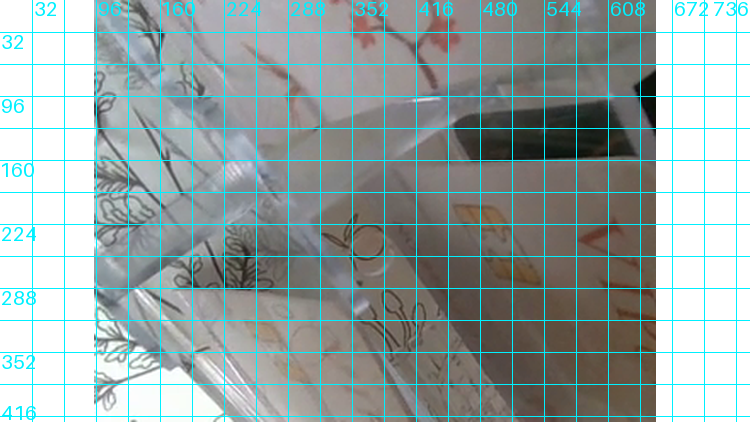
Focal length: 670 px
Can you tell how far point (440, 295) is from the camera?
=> Seen from the camera, point (440, 295) lies at a depth of 12.2 centimetres.
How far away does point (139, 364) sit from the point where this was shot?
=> Relative to the camera, point (139, 364) sits at a depth of 11.8 centimetres.
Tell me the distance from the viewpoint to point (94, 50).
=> From the lens, point (94, 50) is about 10.7 centimetres away.
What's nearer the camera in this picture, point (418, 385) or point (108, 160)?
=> Of point (418, 385) and point (108, 160), the lower depth value goes to point (108, 160).
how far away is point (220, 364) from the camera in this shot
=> Point (220, 364) has a depth from the camera of 12.2 centimetres.
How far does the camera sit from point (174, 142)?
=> The estimated depth of point (174, 142) from the camera is 11.2 centimetres.
